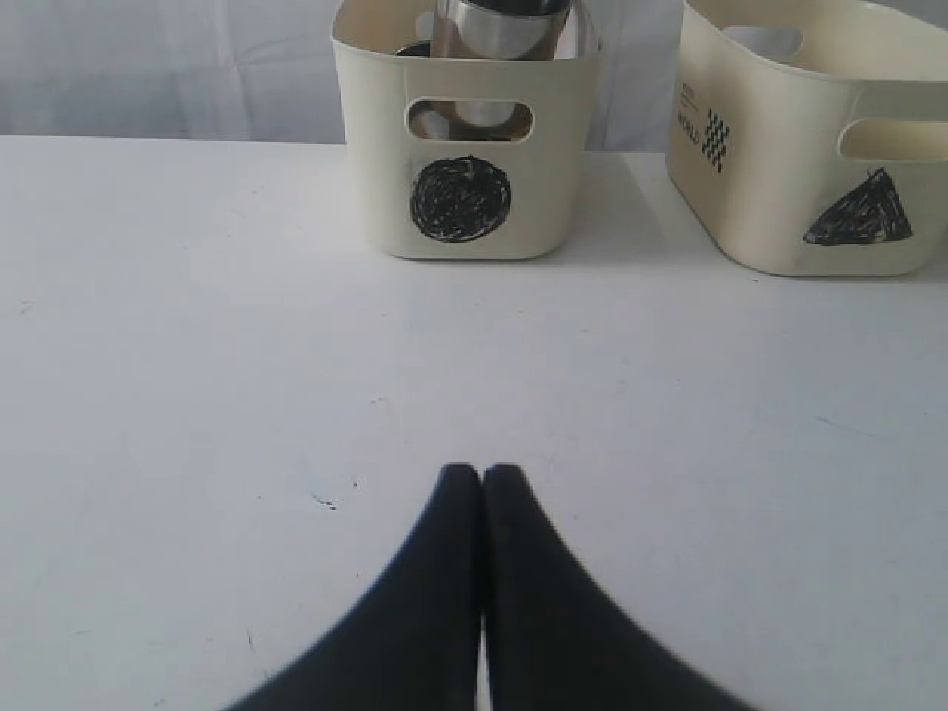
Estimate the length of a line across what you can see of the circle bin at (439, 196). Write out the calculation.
Physical span ~ 15.5 cm
Opposite edges: (345, 129), (587, 129)
Apparent span = 587 - 345 = 242 px
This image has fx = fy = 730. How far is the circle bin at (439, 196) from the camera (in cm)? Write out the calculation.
Depth = focal length * physical span / apparent span = 730 * 15.5 / 242 = 46.8 cm
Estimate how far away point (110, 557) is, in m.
0.302
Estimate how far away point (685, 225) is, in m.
0.575
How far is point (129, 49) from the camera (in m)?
0.721
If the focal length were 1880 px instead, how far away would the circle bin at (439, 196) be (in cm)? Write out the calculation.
Depth = focal length * physical span / apparent span = 1880 * 15.5 / 242 = 120.4 cm
